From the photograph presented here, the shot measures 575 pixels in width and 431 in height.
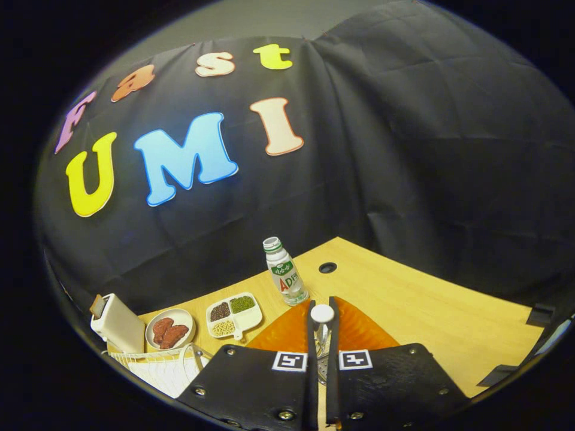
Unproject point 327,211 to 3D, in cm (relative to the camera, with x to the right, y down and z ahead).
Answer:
(17.5, -2.3, 84.4)

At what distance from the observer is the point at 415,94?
18.26 inches

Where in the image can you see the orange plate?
(356, 330)

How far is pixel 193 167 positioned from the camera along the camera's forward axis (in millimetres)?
627

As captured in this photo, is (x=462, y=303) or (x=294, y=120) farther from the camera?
(x=294, y=120)

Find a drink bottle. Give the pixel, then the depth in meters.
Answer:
(285, 272), 0.371 meters

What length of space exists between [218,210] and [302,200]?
1.097 feet

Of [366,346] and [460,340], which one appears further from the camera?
[460,340]

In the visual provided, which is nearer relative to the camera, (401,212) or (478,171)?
(478,171)

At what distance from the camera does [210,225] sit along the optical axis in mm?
664

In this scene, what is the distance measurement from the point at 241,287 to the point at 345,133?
83.8 cm

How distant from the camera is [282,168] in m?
0.76

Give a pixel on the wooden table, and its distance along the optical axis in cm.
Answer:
(445,318), 21.8 cm

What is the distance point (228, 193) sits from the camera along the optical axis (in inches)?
26.97

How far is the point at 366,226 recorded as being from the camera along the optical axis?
0.88m

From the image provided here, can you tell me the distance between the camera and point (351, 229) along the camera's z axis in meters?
0.90

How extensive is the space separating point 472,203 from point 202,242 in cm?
95.0

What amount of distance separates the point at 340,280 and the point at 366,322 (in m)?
0.40

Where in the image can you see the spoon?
(321, 314)

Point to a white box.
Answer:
(115, 323)

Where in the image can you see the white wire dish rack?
(160, 365)

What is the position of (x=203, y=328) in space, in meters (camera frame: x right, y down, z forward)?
(-0.239, 0.327, 0.395)

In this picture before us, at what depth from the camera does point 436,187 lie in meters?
0.55
